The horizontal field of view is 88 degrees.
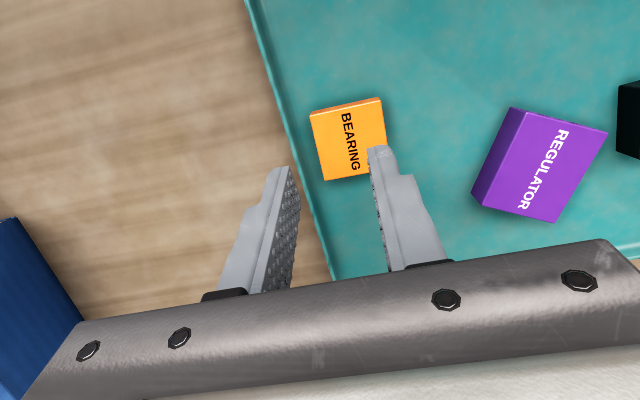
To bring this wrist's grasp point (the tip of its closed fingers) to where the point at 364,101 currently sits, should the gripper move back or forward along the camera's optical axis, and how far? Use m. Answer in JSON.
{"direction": "forward", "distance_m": 0.034}

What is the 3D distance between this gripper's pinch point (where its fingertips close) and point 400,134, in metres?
0.07

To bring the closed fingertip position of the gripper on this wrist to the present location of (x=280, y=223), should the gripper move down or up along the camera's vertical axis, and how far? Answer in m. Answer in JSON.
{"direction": "down", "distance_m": 0.019}

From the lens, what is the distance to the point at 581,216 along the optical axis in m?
0.21

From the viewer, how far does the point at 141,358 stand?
0.208ft

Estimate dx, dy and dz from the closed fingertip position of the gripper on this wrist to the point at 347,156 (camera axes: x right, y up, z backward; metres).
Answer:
(0.010, 0.014, -0.042)

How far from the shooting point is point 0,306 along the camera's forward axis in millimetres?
228

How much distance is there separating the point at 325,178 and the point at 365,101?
4.9cm

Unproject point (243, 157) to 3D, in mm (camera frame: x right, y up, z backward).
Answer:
(-50, 28, -218)

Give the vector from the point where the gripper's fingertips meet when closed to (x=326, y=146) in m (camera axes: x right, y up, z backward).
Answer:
(-0.002, 0.020, -0.040)

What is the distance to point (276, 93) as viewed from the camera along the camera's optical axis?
187 millimetres

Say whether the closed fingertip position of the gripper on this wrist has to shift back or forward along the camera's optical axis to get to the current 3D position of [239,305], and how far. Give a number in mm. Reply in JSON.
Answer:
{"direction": "back", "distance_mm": 84}

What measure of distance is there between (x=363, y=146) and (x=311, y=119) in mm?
33

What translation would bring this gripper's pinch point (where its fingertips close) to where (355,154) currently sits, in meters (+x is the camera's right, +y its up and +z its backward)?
(0.015, 0.015, -0.041)

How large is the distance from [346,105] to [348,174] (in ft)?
0.13

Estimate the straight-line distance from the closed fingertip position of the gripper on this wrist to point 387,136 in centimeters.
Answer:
6.6

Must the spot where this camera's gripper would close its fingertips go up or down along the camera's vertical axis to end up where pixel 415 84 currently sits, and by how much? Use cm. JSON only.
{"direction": "up", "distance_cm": 5.4}

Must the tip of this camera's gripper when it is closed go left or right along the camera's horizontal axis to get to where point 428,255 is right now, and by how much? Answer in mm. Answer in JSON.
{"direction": "right", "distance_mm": 21}

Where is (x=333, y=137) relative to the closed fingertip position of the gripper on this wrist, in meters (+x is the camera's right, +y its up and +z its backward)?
(0.002, 0.024, -0.038)

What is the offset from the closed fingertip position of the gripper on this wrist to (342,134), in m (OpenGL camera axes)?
(0.007, 0.026, -0.037)
